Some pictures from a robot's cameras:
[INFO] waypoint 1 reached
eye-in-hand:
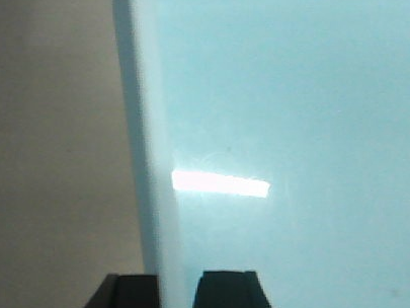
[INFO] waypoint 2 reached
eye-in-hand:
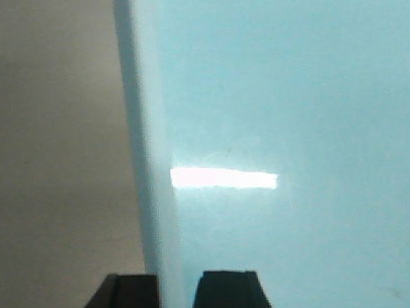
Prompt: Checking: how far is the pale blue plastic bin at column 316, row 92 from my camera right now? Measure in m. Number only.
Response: 0.186

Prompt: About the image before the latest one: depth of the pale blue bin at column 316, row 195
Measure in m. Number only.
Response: 0.176

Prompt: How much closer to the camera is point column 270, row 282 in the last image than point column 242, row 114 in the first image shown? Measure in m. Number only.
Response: 0.031

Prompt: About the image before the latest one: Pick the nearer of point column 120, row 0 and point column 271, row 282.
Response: point column 120, row 0

